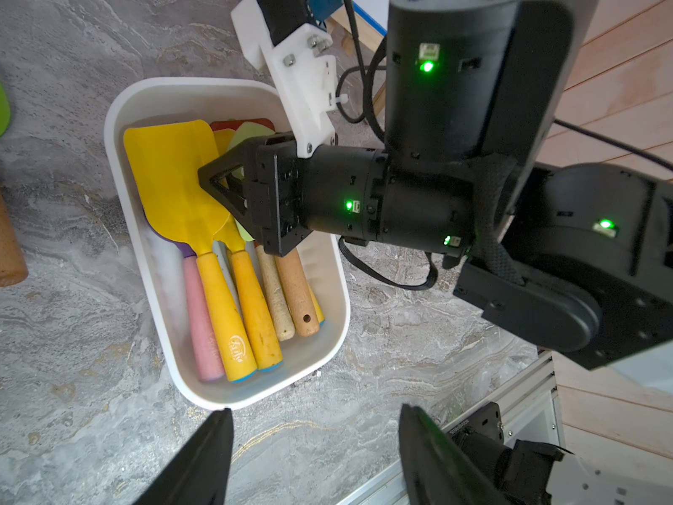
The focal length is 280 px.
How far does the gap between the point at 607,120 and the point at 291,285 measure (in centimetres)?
59.7

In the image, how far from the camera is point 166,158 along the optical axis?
206mm

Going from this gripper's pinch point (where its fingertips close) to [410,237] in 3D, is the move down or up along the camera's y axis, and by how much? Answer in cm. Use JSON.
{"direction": "up", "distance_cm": 6.0}

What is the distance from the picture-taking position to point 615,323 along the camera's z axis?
118mm

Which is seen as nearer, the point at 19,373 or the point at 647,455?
the point at 19,373

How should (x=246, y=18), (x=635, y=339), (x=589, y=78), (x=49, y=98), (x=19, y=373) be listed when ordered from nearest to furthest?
(x=635, y=339) < (x=246, y=18) < (x=19, y=373) < (x=49, y=98) < (x=589, y=78)

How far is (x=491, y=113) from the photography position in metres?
0.11

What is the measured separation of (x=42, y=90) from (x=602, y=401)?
90.1 cm

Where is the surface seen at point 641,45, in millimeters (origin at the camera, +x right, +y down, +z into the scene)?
(457, -292, 469)

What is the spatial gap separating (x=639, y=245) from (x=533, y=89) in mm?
74

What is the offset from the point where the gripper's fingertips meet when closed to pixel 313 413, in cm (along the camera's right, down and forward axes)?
(-2.0, 11.9, 22.2)

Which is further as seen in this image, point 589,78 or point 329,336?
point 589,78

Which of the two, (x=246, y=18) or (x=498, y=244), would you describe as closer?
(x=498, y=244)

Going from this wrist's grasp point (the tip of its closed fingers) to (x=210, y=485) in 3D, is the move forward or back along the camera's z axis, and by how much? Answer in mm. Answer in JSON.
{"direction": "back", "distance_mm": 22}

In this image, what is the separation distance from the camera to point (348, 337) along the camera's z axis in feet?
1.14

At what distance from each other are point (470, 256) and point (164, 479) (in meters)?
0.13

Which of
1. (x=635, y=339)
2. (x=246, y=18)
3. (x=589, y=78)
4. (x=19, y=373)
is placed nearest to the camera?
(x=635, y=339)

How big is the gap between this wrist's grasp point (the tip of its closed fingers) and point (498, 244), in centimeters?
9.9

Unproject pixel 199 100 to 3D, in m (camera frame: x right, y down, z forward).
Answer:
(-0.109, -0.112, 0.218)

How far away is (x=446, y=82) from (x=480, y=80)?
0.035 feet

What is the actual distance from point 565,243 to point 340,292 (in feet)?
0.59

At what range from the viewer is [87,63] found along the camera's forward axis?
22.9 cm

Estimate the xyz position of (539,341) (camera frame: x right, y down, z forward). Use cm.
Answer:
(8.6, 3.6, 12.7)

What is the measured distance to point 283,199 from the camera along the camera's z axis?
0.16 meters

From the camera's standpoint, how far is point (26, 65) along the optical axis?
0.21 metres

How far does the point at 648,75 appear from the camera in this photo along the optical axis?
46.8 cm

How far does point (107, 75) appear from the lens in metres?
0.24
